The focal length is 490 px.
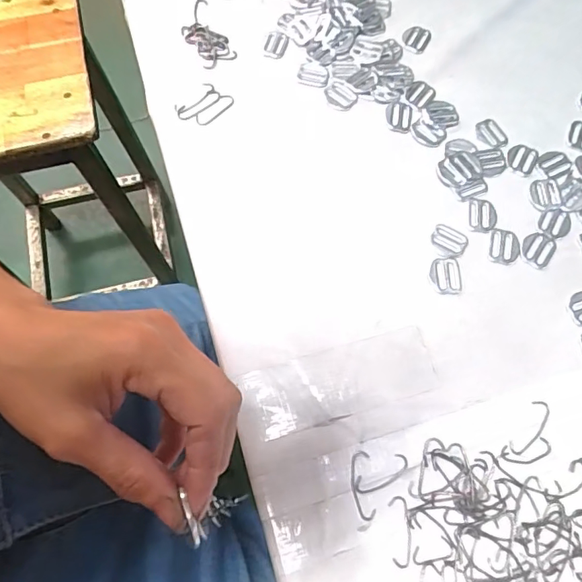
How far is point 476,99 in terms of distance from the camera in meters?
0.43

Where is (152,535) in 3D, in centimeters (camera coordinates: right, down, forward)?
(-10.5, 18.5, 36.8)

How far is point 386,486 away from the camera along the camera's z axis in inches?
12.12

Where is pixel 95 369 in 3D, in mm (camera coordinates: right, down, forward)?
(-76, 30, 188)

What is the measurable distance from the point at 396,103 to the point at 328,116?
6.0 cm

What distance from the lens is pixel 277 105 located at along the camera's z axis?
0.42m

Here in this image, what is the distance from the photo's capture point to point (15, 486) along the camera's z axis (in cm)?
27.9

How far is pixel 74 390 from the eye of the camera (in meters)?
0.19

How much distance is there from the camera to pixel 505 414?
325 mm

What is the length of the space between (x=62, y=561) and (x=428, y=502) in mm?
227

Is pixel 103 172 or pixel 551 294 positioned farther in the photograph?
pixel 103 172

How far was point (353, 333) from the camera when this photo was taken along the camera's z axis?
343mm

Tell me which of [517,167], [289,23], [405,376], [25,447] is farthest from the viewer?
[289,23]

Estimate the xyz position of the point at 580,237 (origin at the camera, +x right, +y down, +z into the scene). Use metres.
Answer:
(0.225, -0.042, 0.378)

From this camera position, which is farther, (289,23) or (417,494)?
(289,23)

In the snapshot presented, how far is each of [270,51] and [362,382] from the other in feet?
1.00

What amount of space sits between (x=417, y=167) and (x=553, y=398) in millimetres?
201

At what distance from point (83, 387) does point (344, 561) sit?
199 mm

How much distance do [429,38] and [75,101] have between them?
0.44 metres

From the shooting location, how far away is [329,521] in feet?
0.99

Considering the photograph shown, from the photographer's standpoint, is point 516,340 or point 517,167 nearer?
point 516,340

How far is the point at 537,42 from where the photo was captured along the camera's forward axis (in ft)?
1.49

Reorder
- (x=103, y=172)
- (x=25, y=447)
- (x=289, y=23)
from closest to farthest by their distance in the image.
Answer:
1. (x=25, y=447)
2. (x=289, y=23)
3. (x=103, y=172)
